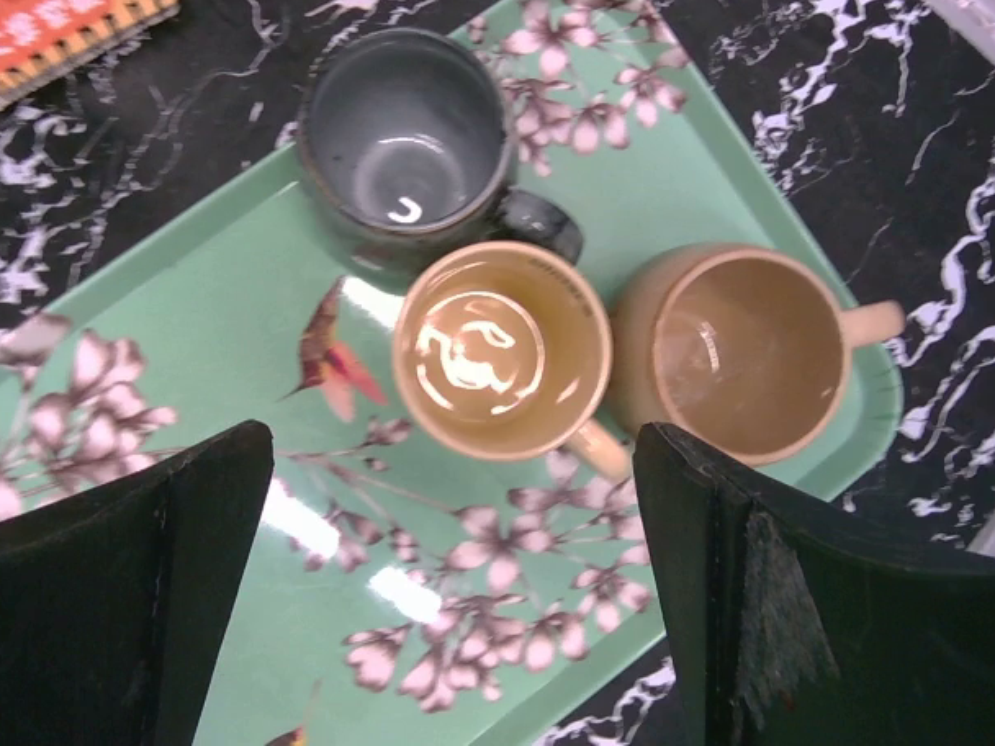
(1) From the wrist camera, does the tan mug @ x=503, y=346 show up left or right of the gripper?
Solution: right
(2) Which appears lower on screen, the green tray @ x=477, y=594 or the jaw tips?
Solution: the green tray @ x=477, y=594
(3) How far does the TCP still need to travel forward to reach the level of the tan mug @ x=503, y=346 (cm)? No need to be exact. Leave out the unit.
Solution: 13
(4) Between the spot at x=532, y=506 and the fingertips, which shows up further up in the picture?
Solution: the fingertips
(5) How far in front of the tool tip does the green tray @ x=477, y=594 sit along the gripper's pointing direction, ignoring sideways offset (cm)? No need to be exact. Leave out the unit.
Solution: 3
